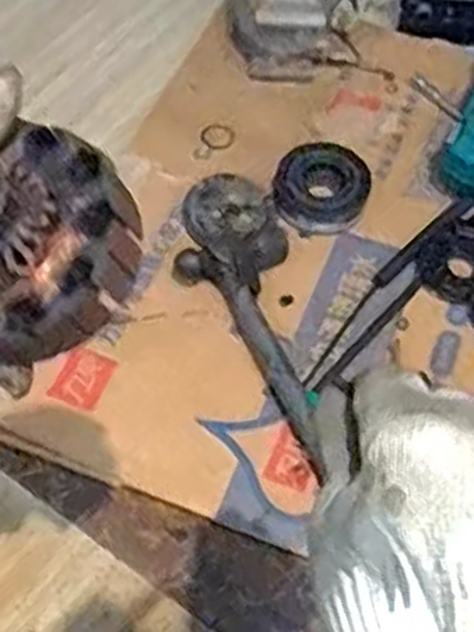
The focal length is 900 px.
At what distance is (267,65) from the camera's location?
1155 mm

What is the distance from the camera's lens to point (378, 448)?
11.27 inches

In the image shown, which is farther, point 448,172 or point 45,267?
point 448,172

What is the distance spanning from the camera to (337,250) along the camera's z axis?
998 mm

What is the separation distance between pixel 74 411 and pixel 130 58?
0.541 metres

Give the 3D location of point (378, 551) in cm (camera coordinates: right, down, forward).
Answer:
(4.3, 7.2, 27.1)

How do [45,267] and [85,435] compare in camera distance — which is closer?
[45,267]

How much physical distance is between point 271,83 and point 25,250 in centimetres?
90.5

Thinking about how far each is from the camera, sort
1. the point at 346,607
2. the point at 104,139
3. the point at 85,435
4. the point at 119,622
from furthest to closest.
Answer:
the point at 104,139 > the point at 85,435 > the point at 119,622 > the point at 346,607

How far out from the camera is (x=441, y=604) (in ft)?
0.850

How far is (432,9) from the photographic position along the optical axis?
118.7 cm

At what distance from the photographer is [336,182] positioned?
1.017 metres

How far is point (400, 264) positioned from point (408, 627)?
2.472ft

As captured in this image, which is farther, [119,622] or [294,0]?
[294,0]

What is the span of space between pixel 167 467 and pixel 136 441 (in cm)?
4.0

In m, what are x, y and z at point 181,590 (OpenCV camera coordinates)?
(-0.050, 0.247, 0.799)

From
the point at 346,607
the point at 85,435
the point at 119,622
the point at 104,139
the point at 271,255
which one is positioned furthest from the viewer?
the point at 104,139

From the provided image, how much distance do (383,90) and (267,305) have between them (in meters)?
0.376

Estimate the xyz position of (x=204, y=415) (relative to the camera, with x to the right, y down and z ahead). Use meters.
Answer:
(-0.032, 0.099, 0.885)

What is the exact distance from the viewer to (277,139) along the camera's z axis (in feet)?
3.630

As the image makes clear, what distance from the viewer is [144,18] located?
4.097 feet

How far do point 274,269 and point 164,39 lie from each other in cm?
42.7

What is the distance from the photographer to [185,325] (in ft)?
3.066
